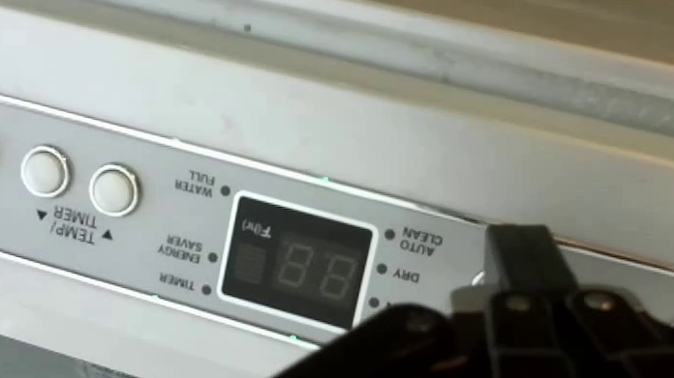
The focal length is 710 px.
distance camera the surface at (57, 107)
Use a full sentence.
The range from the camera to the surface at (57, 107) is 8.5 inches.
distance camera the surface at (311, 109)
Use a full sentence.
The range from the camera to the surface at (311, 109) is 7.8 inches.
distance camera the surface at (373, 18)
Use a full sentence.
The range from the camera to the surface at (373, 18) is 7.8 inches.
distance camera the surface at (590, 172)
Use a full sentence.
The range from the camera to the surface at (590, 172) is 7.1 inches.
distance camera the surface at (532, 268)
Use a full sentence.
The range from the camera to the surface at (532, 268) is 5.6 inches.
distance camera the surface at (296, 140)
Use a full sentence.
The range from the camera to the surface at (296, 140) is 7.8 inches.
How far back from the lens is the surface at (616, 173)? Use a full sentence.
The surface at (616, 173) appears at a camera distance of 7.1 inches.
